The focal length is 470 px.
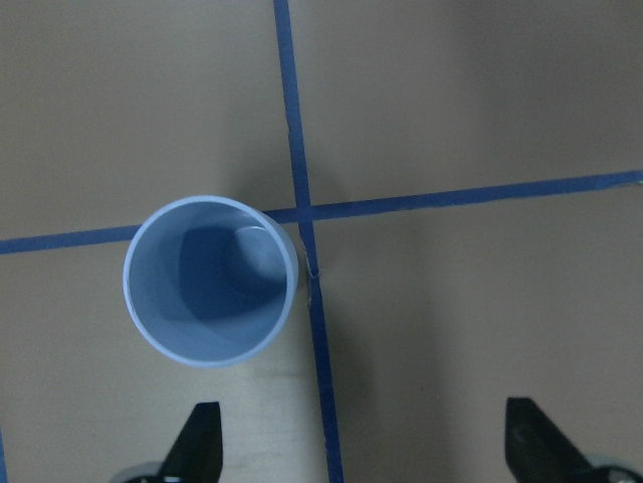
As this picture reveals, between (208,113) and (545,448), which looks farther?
(208,113)

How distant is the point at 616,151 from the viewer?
0.31 meters

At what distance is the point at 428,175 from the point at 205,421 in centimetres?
23.1

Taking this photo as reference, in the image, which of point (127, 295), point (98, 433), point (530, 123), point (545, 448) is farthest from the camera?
point (98, 433)

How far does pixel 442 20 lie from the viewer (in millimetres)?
311

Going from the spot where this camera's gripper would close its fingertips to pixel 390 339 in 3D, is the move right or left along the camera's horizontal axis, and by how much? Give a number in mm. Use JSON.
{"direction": "right", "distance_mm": 33}

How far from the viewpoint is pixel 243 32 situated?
317mm

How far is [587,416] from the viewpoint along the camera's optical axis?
315 millimetres

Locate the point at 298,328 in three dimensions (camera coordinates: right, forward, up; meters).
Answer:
(-0.018, 0.323, -0.059)

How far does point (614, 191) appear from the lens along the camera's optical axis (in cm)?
31.0

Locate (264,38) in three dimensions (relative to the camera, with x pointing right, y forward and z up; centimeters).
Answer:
(-4.0, 31.6, 13.9)

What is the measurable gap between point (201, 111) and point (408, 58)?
0.14 m

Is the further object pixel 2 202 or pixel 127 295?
pixel 2 202

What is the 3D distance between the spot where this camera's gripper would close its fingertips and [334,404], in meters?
0.17

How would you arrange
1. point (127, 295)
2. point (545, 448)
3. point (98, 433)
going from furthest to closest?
1. point (98, 433)
2. point (127, 295)
3. point (545, 448)

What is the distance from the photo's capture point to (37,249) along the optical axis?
0.33m

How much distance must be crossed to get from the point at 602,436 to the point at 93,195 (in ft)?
1.27

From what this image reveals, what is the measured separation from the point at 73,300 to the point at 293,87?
0.21 metres

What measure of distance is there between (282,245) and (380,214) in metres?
0.10

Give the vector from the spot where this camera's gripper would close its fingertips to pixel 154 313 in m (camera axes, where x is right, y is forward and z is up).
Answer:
(-0.096, 0.068, 0.023)

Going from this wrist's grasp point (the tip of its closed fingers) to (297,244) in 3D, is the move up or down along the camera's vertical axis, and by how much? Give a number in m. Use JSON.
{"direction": "up", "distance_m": 0.057}

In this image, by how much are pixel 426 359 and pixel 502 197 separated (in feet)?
0.40

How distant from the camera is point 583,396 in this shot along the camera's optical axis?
0.32 m

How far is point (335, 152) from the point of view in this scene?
0.32m

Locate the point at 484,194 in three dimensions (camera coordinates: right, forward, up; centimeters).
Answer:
(10.8, 31.3, 3.3)

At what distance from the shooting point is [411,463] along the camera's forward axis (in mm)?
321
